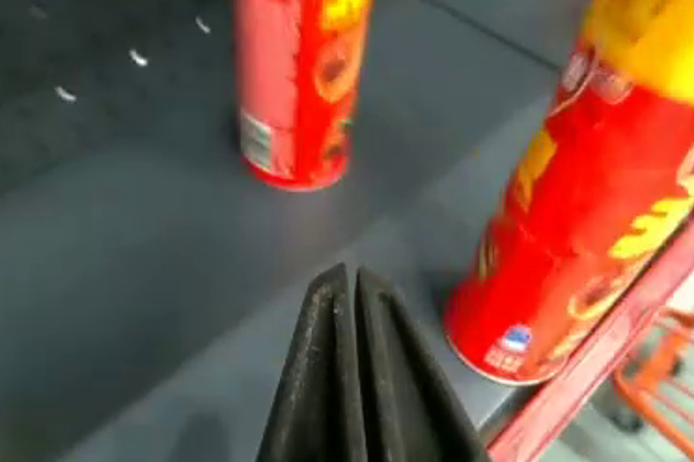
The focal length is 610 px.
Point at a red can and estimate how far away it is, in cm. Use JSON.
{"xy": [297, 13], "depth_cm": 26.4}
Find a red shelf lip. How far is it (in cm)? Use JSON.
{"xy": [543, 418], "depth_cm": 30.4}
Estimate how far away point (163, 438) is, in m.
0.276
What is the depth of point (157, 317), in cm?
31.1
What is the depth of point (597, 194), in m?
0.182
